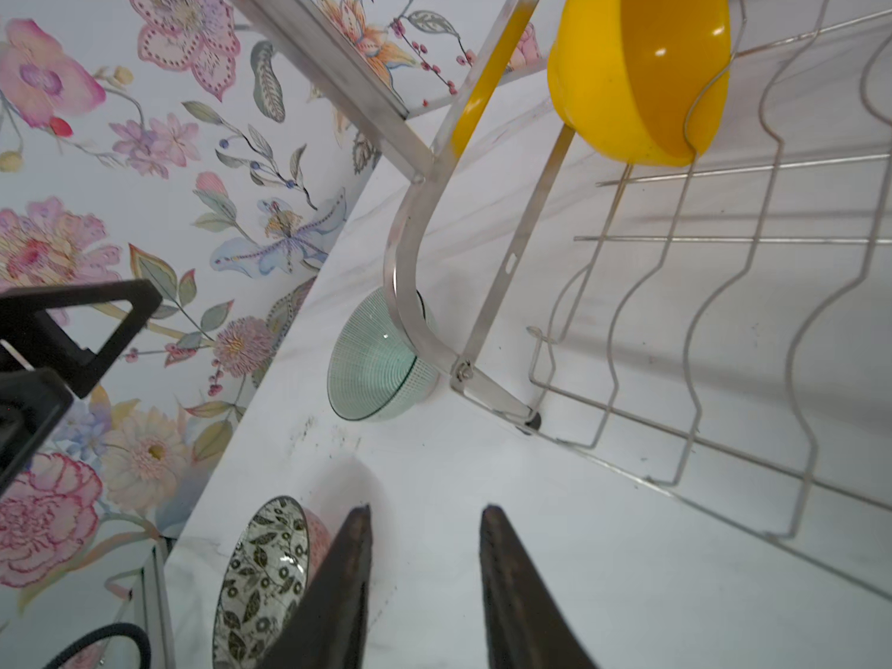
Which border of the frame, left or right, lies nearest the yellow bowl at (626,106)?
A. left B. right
B.

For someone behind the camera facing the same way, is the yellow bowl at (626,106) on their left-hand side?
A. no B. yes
A.

